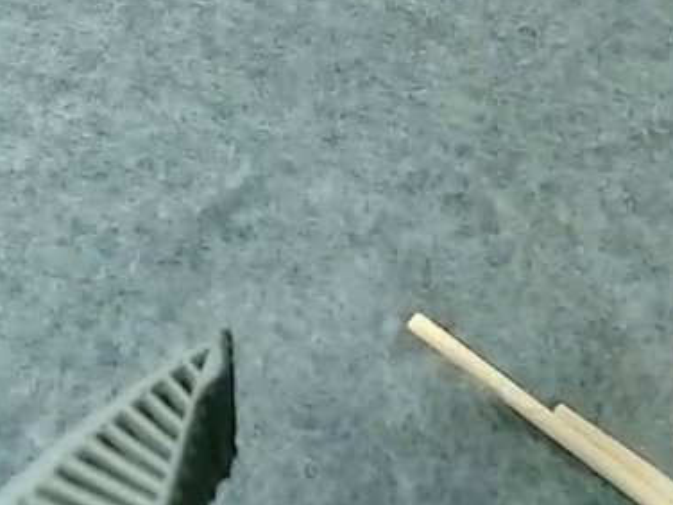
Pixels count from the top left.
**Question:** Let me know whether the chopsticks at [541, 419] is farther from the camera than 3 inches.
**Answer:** yes

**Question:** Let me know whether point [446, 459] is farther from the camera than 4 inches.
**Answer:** yes

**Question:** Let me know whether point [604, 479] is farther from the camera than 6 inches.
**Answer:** yes

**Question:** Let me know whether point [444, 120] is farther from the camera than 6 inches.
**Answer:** yes

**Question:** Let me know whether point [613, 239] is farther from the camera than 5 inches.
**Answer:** yes

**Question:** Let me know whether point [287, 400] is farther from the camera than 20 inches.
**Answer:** no

